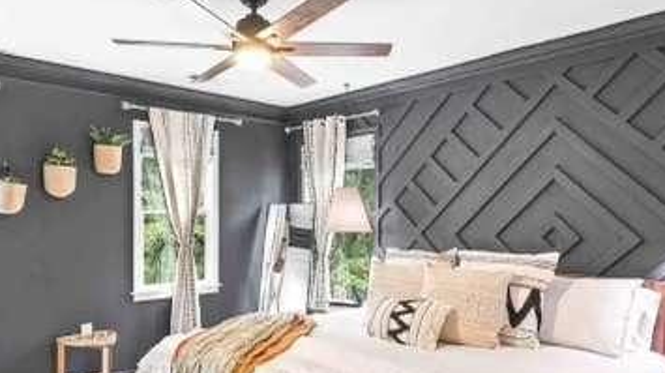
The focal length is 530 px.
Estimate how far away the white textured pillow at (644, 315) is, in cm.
263.1
